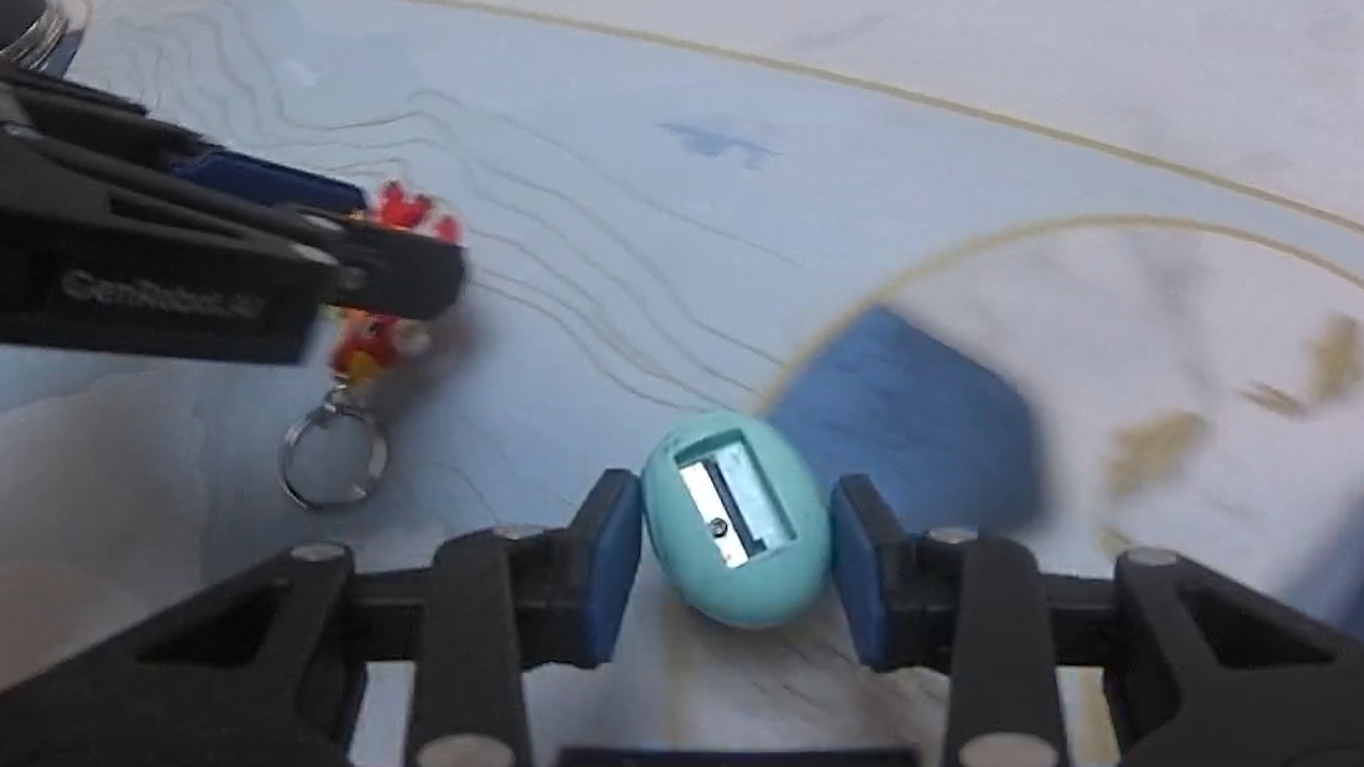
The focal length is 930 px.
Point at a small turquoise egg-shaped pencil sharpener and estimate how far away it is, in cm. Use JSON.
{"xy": [736, 516], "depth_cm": 13.3}
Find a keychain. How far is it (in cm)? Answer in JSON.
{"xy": [372, 343], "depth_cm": 21.2}
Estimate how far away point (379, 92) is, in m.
0.308
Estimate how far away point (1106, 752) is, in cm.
15.1
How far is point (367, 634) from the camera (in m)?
0.086
